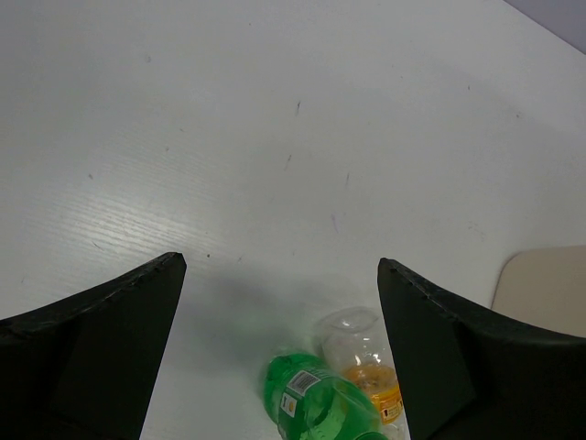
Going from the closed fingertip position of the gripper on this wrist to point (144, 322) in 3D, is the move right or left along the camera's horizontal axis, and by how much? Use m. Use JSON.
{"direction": "left", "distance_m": 0.041}

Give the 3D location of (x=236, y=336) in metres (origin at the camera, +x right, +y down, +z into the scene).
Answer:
(-0.049, 0.098, 0.309)

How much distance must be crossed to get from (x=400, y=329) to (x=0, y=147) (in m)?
0.310

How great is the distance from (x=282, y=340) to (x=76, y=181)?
216 mm

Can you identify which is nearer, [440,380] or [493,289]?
[440,380]

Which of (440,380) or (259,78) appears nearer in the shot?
(440,380)

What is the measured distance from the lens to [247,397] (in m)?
0.307

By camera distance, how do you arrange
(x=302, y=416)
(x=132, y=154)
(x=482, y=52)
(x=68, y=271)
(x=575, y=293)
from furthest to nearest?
(x=482, y=52), (x=575, y=293), (x=132, y=154), (x=68, y=271), (x=302, y=416)

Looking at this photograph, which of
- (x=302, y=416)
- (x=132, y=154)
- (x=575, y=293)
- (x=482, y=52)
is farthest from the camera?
(x=482, y=52)

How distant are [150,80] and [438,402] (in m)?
0.319

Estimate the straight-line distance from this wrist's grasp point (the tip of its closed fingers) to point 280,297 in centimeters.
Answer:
18.3

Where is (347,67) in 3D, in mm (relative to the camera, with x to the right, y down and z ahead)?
(57, -163, 374)

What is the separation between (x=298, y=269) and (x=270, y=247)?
0.113ft

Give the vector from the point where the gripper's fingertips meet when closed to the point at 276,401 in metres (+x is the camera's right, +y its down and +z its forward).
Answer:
(-0.007, 0.116, 0.117)

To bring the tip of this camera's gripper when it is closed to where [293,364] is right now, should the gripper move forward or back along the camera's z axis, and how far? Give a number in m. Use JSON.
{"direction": "forward", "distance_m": 0.143}

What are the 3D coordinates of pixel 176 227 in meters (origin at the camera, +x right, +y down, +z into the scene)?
(-0.098, 0.004, 0.303)

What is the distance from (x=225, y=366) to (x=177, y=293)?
0.181 metres

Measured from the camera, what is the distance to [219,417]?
0.298 m

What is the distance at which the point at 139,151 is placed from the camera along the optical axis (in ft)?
0.982

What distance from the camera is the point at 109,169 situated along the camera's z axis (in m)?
0.290

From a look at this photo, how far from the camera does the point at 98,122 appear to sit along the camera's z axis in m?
0.291

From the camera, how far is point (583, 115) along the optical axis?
0.496 metres

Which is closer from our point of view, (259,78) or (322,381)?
(322,381)

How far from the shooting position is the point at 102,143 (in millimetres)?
290

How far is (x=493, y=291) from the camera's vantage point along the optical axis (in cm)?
40.8

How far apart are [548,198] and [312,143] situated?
32.7 centimetres

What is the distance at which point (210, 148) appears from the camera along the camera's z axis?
1.046ft
